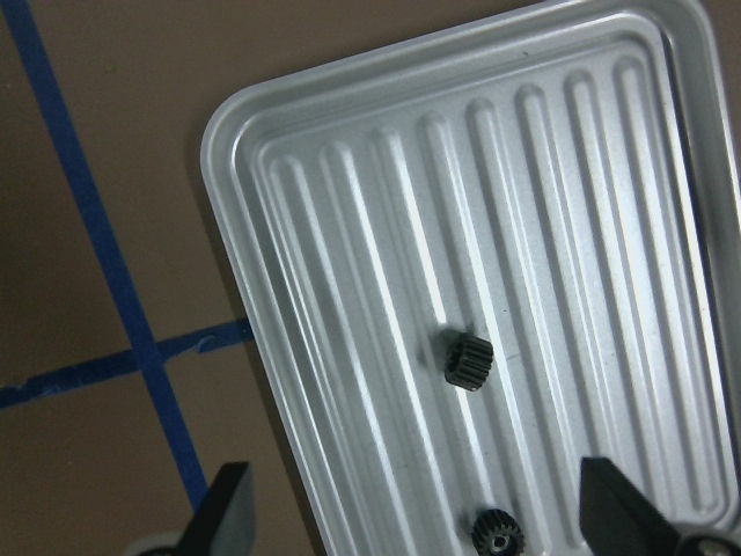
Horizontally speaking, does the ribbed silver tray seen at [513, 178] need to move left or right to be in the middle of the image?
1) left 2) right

1

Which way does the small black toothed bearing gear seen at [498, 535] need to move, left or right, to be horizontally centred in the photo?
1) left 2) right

1

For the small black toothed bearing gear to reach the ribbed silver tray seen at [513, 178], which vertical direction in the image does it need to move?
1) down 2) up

2

